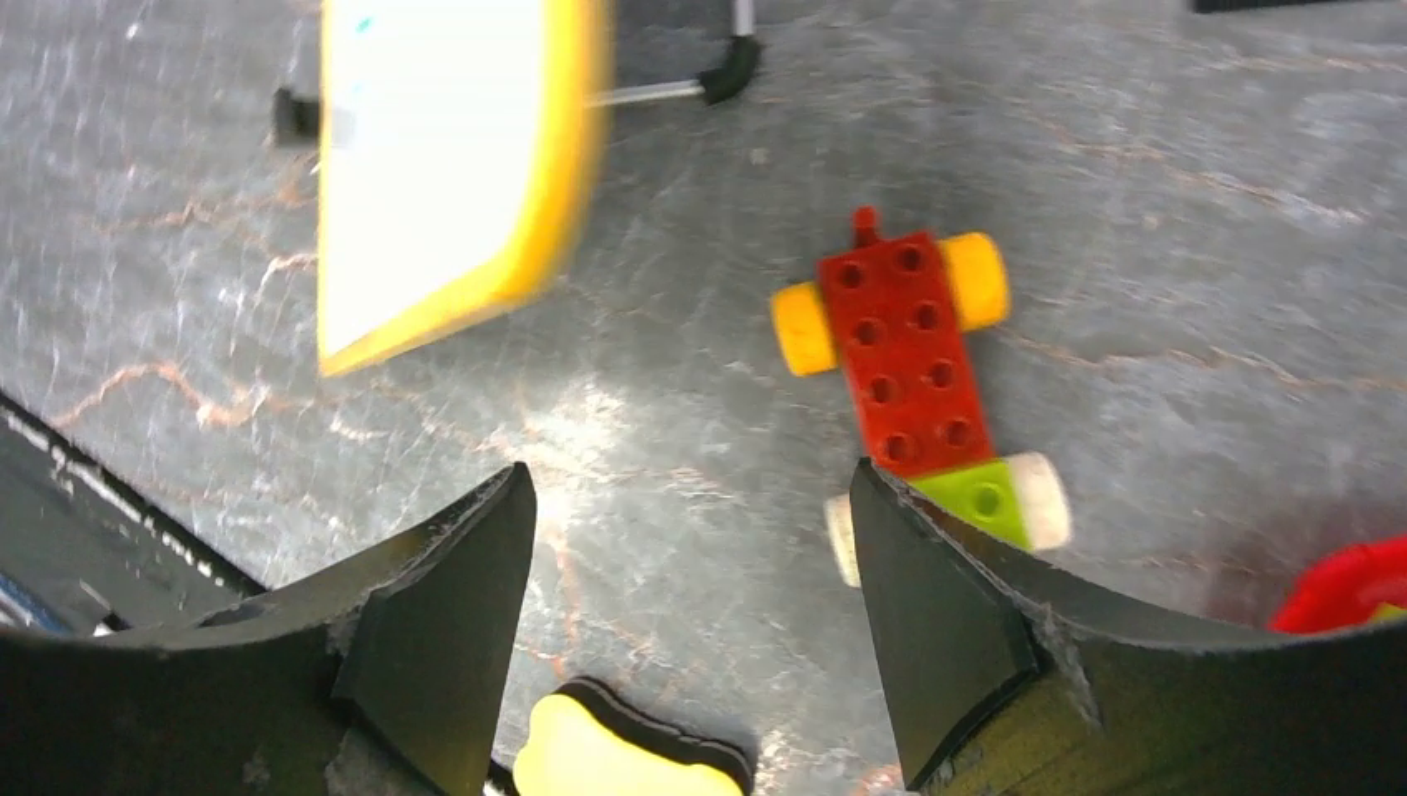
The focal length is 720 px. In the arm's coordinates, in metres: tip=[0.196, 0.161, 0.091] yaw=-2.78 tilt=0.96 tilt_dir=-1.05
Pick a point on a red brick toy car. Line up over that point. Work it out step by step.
Red brick toy car: pixel (906, 359)
Spot straight below the gripper: (753, 465)
Error right in the picture ~ 0.046 m
Error up in the picture ~ 0.029 m
Picture right, in the arm's axes = (cos(yaw), sin(yaw)) = (cos(-2.78), sin(-2.78)) = (-0.935, -0.354)
Picture up, in the arm's axes = (-sin(yaw), cos(yaw)) = (0.354, -0.935)
Move = error right * picture right + error up * picture up = 0.046 * (-0.935, -0.354) + 0.029 * (0.354, -0.935) = (-0.033, -0.043) m
Target = tip + move = (0.196, 0.161) + (-0.033, -0.043) = (0.163, 0.118) m
Length of the move = sqrt((-0.033)**2 + (-0.043)**2) = 0.054 m
Lined up before moving (within 0.02 m)? 0.054 >= 0.02, so no
